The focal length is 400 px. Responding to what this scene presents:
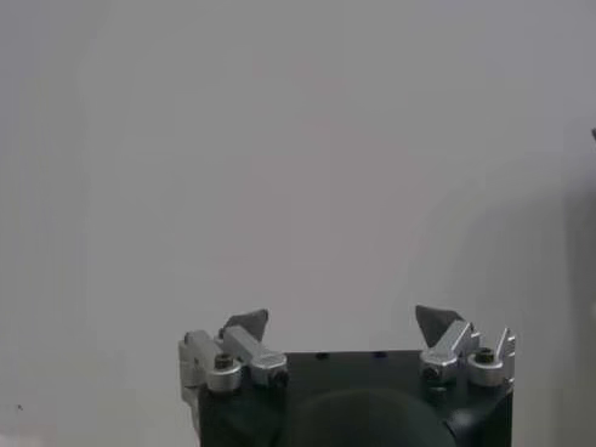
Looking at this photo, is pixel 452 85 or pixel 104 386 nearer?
pixel 104 386

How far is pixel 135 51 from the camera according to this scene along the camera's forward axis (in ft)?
1.803

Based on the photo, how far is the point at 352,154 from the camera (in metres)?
0.547

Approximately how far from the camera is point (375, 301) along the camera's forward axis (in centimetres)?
52.4

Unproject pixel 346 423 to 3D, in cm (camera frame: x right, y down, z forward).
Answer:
(1.5, 6.2, 12.2)

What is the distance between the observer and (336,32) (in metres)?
0.566

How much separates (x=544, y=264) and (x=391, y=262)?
23.1 centimetres

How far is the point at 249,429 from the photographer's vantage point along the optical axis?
0.125 m

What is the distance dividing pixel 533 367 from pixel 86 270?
23.89 inches

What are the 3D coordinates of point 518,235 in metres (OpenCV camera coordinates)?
(0.319, 0.017, 0.550)

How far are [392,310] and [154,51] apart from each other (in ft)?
1.535

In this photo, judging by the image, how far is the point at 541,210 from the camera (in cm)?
55.8

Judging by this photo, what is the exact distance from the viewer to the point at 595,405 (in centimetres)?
52.7

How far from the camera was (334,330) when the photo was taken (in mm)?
517

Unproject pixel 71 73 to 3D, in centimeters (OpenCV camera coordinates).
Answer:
(-29.1, -19.3, 54.2)

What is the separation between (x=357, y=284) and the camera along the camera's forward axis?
52.6cm

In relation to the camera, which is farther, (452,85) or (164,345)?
(452,85)

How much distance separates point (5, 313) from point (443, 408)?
1.805 ft

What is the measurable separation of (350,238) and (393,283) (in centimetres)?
8.5

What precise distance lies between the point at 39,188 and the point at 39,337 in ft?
0.593

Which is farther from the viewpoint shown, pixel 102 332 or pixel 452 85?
pixel 452 85
